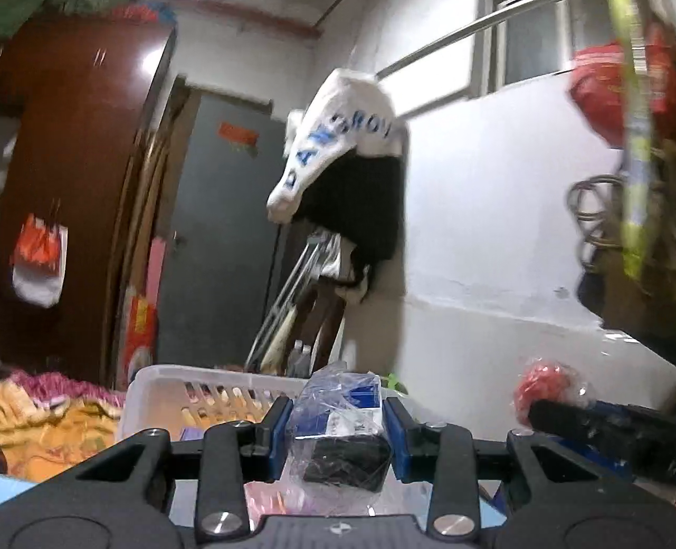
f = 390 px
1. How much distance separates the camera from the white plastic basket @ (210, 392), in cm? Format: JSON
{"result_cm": 36.0}
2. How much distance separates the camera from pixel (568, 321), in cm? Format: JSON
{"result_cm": 75.8}
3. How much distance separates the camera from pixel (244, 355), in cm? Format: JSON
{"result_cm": 268.2}
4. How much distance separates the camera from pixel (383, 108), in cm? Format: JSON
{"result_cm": 142.3}
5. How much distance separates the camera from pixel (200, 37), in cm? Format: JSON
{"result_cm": 256.1}
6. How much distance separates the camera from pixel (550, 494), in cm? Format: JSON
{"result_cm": 5.7}
